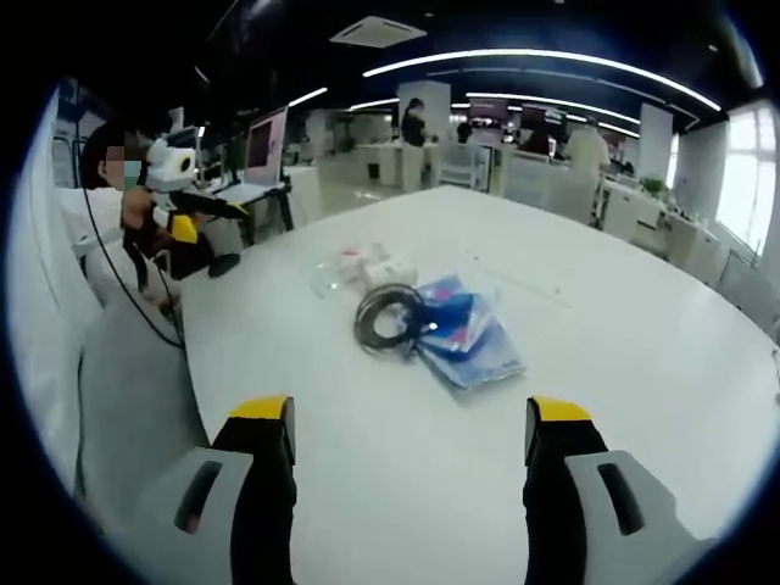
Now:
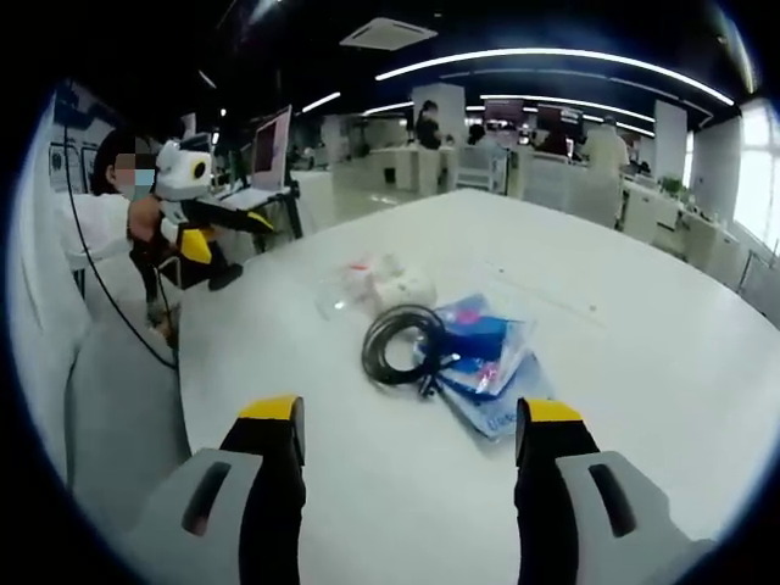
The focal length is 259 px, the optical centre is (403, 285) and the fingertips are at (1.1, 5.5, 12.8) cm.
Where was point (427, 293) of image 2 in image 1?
[410, 274]
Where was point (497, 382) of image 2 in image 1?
[467, 341]
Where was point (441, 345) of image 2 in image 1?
[421, 316]
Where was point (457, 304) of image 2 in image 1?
[435, 283]
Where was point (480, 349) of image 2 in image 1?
[452, 316]
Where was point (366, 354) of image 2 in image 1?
[357, 325]
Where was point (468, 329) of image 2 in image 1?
[444, 302]
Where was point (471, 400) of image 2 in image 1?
[446, 360]
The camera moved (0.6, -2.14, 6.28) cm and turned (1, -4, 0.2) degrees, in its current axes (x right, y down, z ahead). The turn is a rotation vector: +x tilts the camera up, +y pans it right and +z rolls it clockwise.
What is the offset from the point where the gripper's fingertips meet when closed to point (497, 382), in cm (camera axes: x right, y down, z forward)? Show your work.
In image 1: (467, 341)
Lens distortion: too large to triangulate
Depth by eye ≈ 22.3 cm
Right of the camera ≈ 9.0 cm
Down from the camera ≈ 9.2 cm
From the fingertips = (right, down, depth) - fingertips = (9.0, 9.2, 22.3) - (1.1, 5.5, 12.8) = (7.9, 3.7, 9.5) cm
Would the fingertips close on that exact spot? no
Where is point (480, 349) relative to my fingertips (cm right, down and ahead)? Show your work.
In image 1: (452, 316)
Lens distortion: too large to triangulate
Depth by eye ≈ 26.4 cm
Right of the camera ≈ 8.3 cm
Down from the camera ≈ 6.9 cm
From the fingertips = (right, down, depth) - fingertips = (8.3, 6.9, 26.4) - (1.1, 5.5, 12.8) = (7.2, 1.4, 13.6) cm
Would the fingertips close on that exact spot? no
